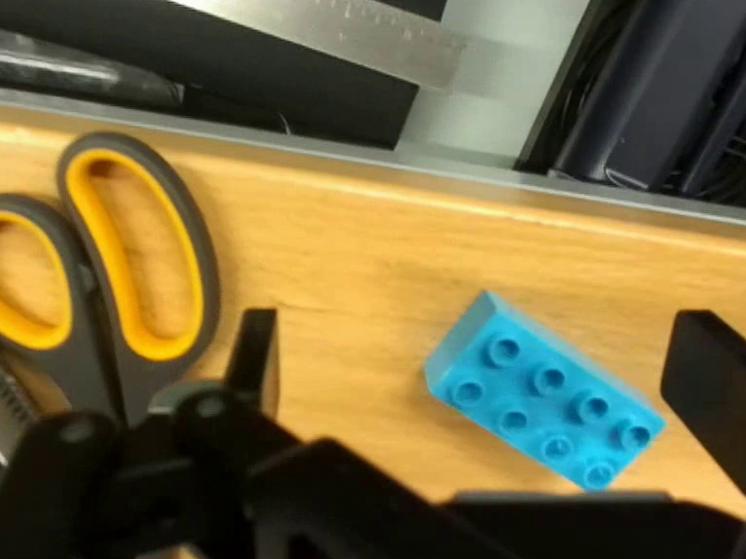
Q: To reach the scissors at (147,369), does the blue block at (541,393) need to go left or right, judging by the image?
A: Left.
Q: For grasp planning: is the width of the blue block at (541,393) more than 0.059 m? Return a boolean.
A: False
